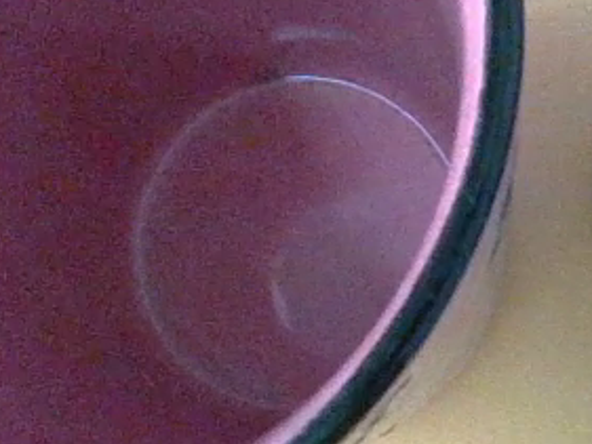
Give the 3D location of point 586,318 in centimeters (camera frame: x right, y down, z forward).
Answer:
(6.1, 2.0, 16.5)

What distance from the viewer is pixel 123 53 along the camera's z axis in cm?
15.1

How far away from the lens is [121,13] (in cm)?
14.3

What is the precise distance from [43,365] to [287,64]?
7.8cm

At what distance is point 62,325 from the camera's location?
0.141m

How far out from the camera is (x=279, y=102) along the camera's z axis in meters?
0.178

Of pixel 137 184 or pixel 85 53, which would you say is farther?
pixel 137 184

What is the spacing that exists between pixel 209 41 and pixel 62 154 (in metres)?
0.034

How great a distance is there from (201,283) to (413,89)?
0.197 ft

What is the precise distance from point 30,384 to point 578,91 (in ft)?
0.402

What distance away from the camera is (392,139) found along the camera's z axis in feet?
0.558

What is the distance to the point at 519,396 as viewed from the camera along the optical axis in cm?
16.6

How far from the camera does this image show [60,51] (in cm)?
14.0

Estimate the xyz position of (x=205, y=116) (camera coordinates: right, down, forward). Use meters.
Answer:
(-0.018, -0.022, 0.180)

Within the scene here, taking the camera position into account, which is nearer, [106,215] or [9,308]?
[9,308]

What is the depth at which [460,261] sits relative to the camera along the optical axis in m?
0.059

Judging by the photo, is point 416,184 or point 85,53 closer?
point 85,53

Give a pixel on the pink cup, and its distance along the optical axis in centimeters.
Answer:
(129, 137), 16.8 centimeters
